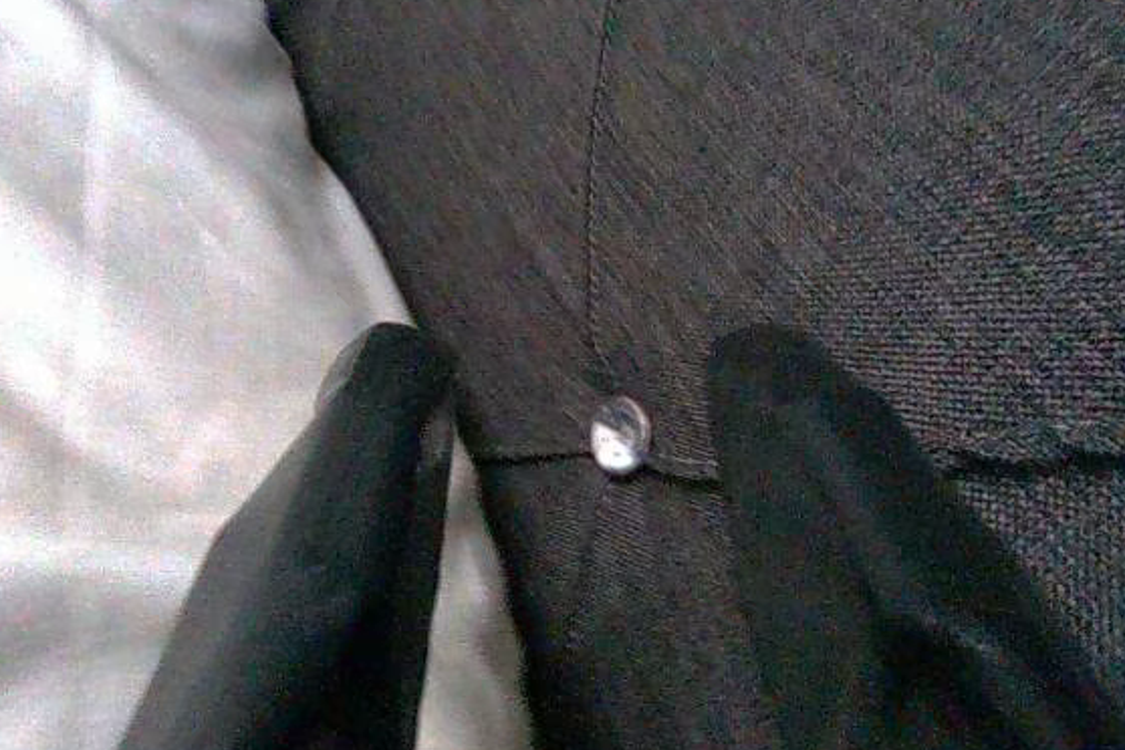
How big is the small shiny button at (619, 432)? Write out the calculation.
True size ~ 1.8 cm
Edge pixels: (619, 396), (619, 476)
Apparent size = 476 - 396 = 80 px
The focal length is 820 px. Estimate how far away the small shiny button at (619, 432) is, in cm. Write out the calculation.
Distance = focal length * true size / apparent size = 820 * 1.8 / 80 = 18.4 cm
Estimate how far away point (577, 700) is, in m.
0.190
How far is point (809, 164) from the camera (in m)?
0.139
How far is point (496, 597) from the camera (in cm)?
17.9
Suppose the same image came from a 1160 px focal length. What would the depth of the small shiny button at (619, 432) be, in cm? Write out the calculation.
Distance = focal length * true size / apparent size = 1160 * 1.8 / 80 = 26.1 cm
